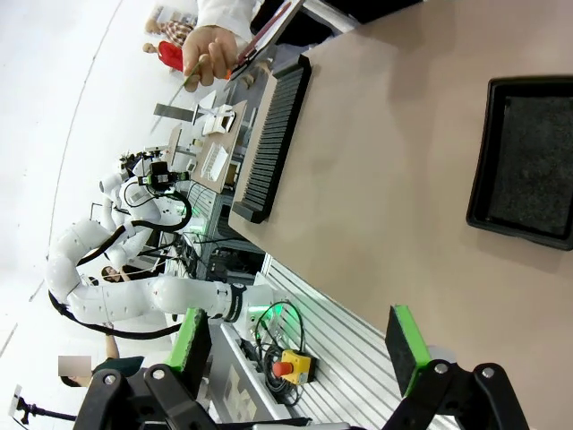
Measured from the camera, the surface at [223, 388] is 115.6 centimeters away.
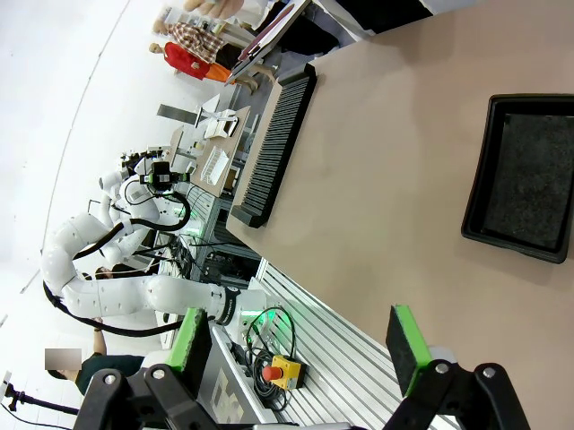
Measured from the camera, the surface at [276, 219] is 83.1 centimeters away.
